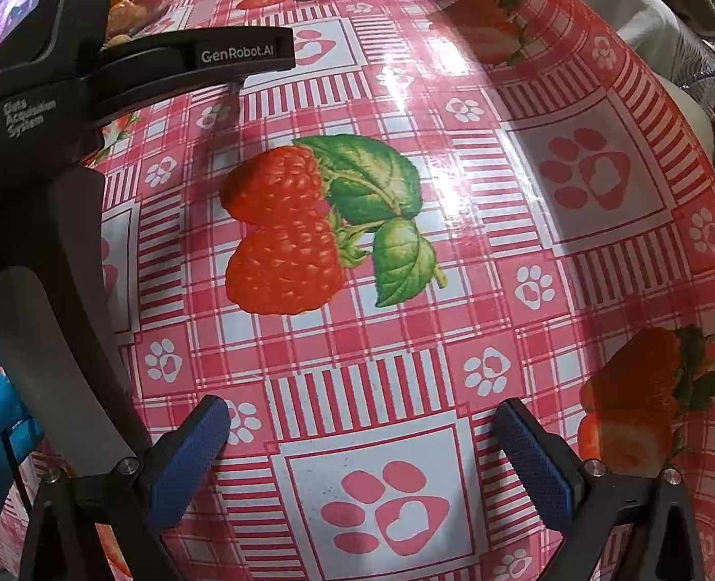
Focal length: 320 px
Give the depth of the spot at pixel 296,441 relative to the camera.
~0.094 m
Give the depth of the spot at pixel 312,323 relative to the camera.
~0.102 m
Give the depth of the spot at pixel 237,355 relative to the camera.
~0.100 m
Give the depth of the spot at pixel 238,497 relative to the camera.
~0.089 m
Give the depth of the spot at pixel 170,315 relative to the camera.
~0.103 m
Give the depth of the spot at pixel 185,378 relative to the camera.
~0.099 m
